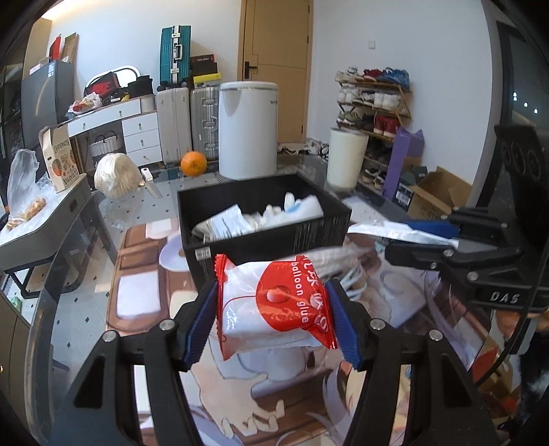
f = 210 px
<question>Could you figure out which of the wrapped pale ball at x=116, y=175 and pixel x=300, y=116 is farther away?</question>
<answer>pixel x=300, y=116</answer>
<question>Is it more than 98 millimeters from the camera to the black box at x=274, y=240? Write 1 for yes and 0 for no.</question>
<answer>1</answer>
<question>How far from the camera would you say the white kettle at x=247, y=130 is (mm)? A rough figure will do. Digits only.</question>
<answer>412</answer>
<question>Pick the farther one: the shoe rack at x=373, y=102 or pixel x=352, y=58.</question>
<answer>pixel x=352, y=58</answer>
